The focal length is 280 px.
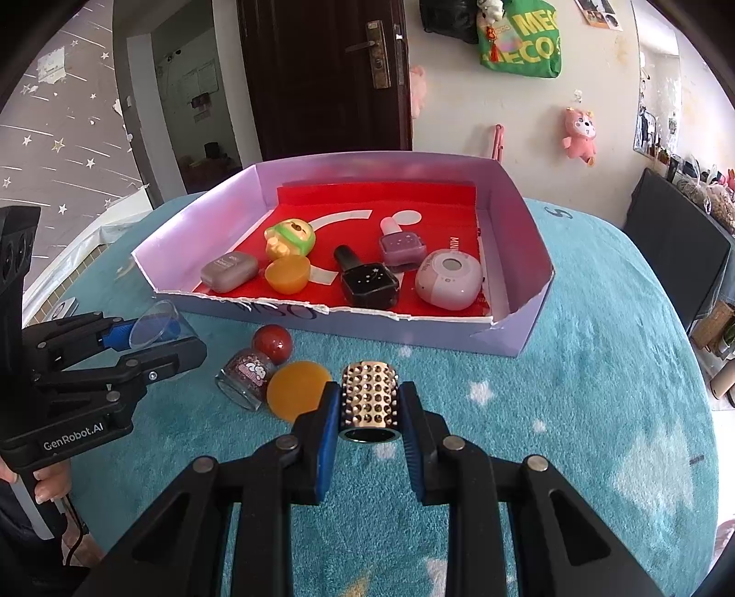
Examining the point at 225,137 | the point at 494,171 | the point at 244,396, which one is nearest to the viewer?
the point at 244,396

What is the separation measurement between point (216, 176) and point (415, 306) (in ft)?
14.13

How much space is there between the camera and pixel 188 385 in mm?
164

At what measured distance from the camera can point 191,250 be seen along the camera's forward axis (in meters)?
0.25

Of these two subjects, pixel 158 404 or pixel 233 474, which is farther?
pixel 158 404

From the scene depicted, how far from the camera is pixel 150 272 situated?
0.659 feet

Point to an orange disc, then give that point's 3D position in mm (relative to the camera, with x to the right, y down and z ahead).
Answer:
(295, 390), at (-38, 37, 140)

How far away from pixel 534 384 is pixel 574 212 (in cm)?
32.0

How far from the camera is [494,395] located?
14.3 centimetres

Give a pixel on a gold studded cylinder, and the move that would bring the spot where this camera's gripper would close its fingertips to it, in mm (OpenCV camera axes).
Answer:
[369, 399], offset (-1, -5, -23)

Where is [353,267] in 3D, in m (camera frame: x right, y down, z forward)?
(-0.011, -0.038, 0.208)

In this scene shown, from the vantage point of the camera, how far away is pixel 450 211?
0.28 m

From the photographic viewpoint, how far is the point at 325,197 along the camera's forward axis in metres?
0.32

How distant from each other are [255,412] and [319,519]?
0.07 m

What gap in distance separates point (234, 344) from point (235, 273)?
63 mm

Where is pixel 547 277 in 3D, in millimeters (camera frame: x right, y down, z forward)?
(87, -20, 115)

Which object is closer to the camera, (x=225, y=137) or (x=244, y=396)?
(x=244, y=396)

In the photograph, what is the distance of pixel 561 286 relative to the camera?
0.20m

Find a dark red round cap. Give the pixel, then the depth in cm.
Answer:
(273, 343), 16.0 cm

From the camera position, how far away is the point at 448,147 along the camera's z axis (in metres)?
1.01
